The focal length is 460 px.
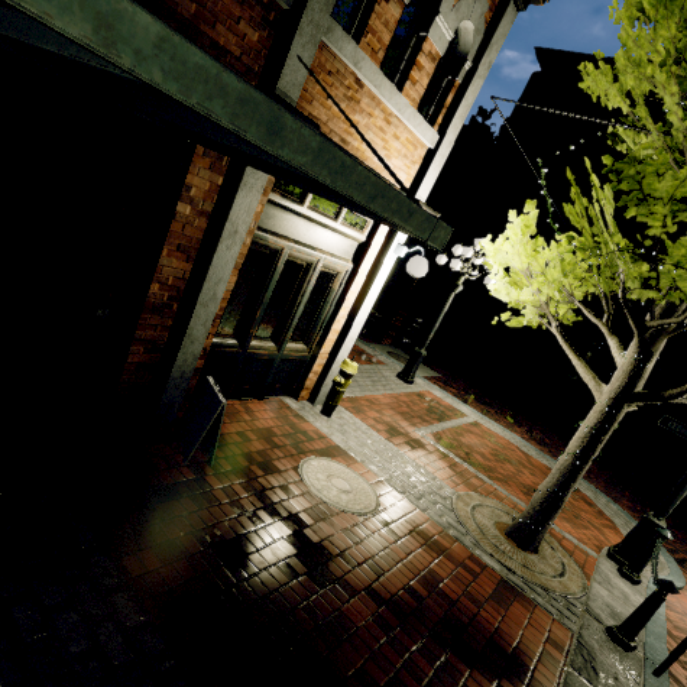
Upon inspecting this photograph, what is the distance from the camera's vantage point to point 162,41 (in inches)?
41.5

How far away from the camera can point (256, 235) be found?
5.13 metres

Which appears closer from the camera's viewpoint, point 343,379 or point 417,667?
point 417,667

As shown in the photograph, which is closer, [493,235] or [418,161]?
[418,161]

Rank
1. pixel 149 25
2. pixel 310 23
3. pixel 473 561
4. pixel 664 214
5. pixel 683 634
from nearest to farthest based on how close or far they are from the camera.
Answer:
pixel 149 25
pixel 310 23
pixel 664 214
pixel 473 561
pixel 683 634

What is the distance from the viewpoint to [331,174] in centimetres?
169

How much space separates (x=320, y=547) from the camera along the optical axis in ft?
13.9

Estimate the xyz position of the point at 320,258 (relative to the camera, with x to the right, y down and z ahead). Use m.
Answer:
(-0.34, -1.11, 6.18)

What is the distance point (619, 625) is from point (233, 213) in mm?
5942

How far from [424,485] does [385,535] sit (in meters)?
1.75

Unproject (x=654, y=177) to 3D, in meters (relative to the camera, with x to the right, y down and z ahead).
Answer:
(2.80, -1.50, 4.65)

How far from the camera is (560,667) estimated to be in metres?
4.31

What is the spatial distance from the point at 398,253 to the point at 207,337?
125 inches

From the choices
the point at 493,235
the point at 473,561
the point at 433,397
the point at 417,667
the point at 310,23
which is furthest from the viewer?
the point at 493,235

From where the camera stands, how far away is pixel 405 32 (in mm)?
5500

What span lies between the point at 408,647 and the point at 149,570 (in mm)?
2132

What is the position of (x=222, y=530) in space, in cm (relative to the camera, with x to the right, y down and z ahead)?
(-106, 162, 383)

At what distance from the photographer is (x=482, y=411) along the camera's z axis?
13082 millimetres

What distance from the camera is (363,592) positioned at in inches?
156

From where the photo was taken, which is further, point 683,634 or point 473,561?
point 683,634

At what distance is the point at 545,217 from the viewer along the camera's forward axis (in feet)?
86.5

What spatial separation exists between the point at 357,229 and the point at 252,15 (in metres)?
3.02

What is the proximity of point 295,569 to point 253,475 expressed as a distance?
4.15 ft
